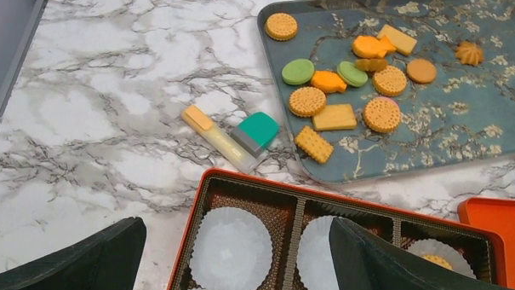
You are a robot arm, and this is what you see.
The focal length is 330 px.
If the round orange cookie at 389,81 tows the orange lid at 497,216 behind it, which way is the pair heading in the image, right or left? Left
Sweeping the round orange cookie at 389,81 away from the orange lid at 497,216 means moving it which way in the image, left or right? Left
In OpenGL-style texture coordinates with v = 0 at the bottom of the image, which has the smaller v, the orange lid at 497,216 or the round orange cookie at 389,81? The orange lid
If we cropped this photo down to only its right half, would the part of the teal flowered tray at 461,118 still be in it? Yes
